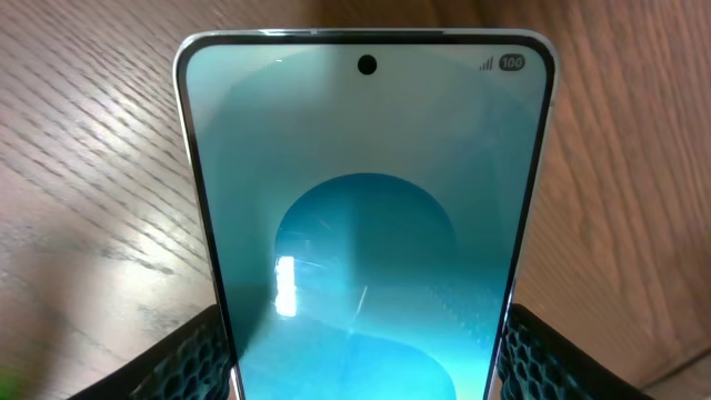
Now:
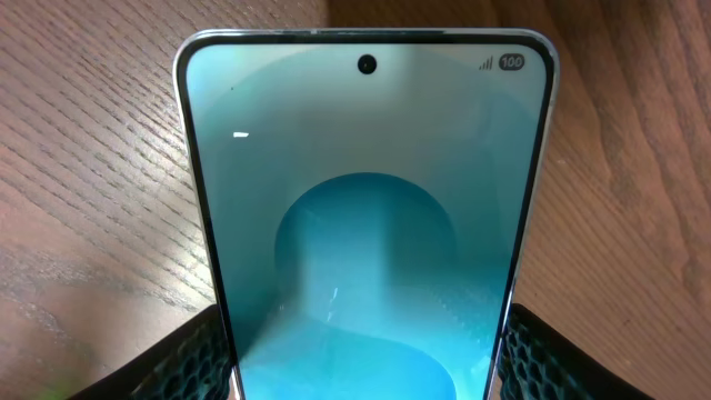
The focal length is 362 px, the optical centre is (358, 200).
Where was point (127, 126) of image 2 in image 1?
[111, 97]
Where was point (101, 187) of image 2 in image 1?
[84, 154]
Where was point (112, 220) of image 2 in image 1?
[94, 187]
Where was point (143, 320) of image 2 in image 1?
[121, 284]
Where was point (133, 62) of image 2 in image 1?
[121, 39]
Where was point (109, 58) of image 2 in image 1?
[97, 34]
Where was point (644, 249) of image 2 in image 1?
[552, 210]
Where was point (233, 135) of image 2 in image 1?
moved
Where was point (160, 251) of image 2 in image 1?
[139, 216]
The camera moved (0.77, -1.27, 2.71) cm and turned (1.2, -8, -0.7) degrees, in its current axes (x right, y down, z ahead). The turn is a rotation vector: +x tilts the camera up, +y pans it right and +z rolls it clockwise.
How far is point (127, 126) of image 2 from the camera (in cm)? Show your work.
In image 1: (111, 97)
Lens distortion: small
Corrected for the turn = (111, 97) rotated by (-1.2, 8, 0.7) degrees = (181, 110)
Shift in x = 181 - 127 = 54 px
Pixels from centre = 181 - 358 = -177 px
Depth = (focal length * move right - pixels from centre * move ahead) / shift = (362 * 0.77 - (-177) * 2.71) / 54 = (278.74 - (-479.67)) / 54 = 758.41 / 54 = 14.0 cm
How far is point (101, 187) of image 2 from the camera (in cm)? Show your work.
In image 1: (84, 154)
Lens distortion: small
Corrected for the turn = (84, 154) rotated by (-1.2, 8, 0.7) degrees = (157, 163)
Shift in x = 157 - 101 = 56 px
Pixels from centre = 157 - 358 = -201 px
Depth = (focal length * move right - pixels from centre * move ahead) / shift = (362 * 0.77 - (-201) * 2.71) / 56 = (278.74 - (-544.71)) / 56 = 823.45 / 56 = 14.7 cm
